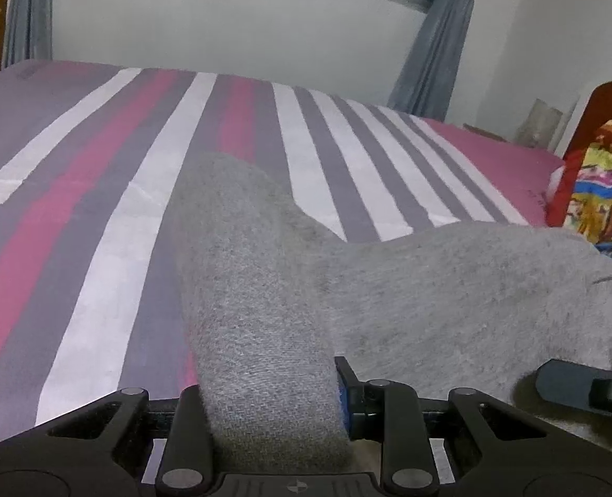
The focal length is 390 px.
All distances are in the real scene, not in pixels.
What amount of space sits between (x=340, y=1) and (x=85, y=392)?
5.710 ft

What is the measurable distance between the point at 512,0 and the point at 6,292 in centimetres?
215.9

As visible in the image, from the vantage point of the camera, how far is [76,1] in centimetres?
122.0

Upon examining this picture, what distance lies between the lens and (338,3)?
57.46 inches

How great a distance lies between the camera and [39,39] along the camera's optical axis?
1.20 metres

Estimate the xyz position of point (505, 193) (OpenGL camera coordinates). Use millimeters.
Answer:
(431, 124, -759)

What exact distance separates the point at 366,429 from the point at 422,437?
28 mm

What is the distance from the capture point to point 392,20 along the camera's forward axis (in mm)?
1527

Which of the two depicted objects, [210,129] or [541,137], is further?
[541,137]

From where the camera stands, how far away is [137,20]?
1345 millimetres

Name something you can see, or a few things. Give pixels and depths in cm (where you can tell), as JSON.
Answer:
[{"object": "grey pants", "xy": [455, 291]}, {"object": "striped bed", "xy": [52, 234], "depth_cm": 32.6}]

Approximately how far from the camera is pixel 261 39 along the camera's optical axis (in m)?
1.50

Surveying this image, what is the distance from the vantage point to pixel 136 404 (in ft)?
0.28

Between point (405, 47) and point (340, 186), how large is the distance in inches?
55.84

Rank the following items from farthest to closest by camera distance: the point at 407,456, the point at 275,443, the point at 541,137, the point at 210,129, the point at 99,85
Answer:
1. the point at 541,137
2. the point at 99,85
3. the point at 210,129
4. the point at 275,443
5. the point at 407,456

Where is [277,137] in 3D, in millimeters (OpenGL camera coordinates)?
(-49, 192, -651)

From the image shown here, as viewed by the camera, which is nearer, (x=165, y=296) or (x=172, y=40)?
(x=165, y=296)

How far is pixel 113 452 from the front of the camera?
2.45 inches
